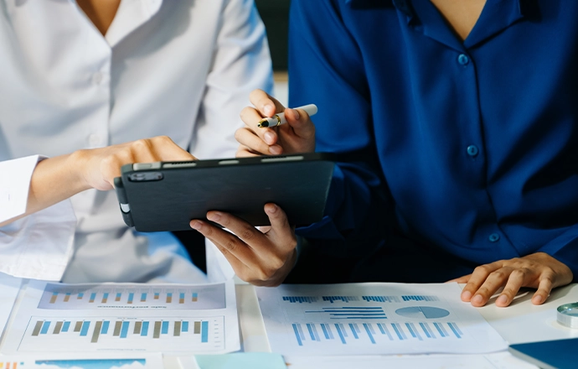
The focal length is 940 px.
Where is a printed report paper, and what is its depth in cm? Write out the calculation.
Location: (374, 321)
Endpoints: (264, 316), (505, 341)
Size in the image = sqrt((505 - 264)**2 + (341 - 316)**2) = 242 px
Real size ~ 28.1 cm
Distance = focal length * real size / size in the image = 940 * 28.1 / 242 = 109.1 cm
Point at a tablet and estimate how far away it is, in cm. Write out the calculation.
Location: (224, 189)
Endpoints: (118, 198), (329, 183)
Size in the image = sqrt((329 - 118)**2 + (198 - 183)**2) = 212 px
Real size ~ 22.6 cm
Distance = focal length * real size / size in the image = 940 * 22.6 / 212 = 100.2 cm
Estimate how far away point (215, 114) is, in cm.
138.2
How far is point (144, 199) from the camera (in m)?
1.002
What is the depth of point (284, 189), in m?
1.019
